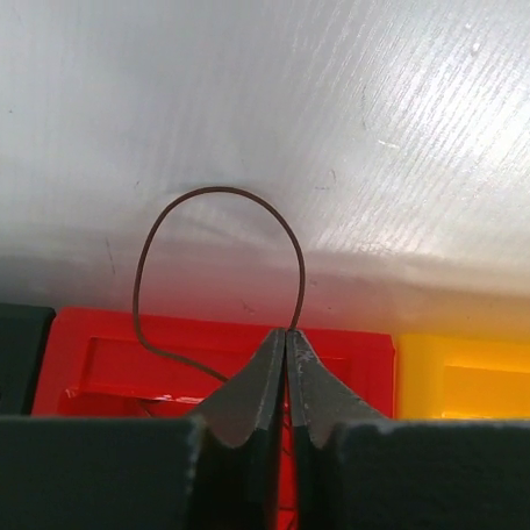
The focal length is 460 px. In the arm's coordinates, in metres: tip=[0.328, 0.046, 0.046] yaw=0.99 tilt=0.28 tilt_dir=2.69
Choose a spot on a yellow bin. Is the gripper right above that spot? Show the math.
Yellow bin: at (451, 378)
Going straight down, the gripper lands at: (287, 274)
Offset right in the picture ≈ 0.058 m
Offset up in the picture ≈ -0.016 m
Picture right, in the arm's axes = (cos(yaw), sin(yaw)) = (cos(0.99), sin(0.99)) = (0.549, 0.836)
Picture up, in the arm's axes = (-sin(yaw), cos(yaw)) = (-0.836, 0.549)
Move = offset right · picture right + offset up · picture up = 0.058 · (0.549, 0.836) + (-0.016) · (-0.836, 0.549) = (0.045, 0.040) m
New position = tip + move = (0.328, 0.046) + (0.045, 0.040) = (0.373, 0.086) m
Distance to move = √(0.045² + 0.040²) = 0.060 m
Lined up (within 0.02 m)? 0.060 ≥ 0.02, so no
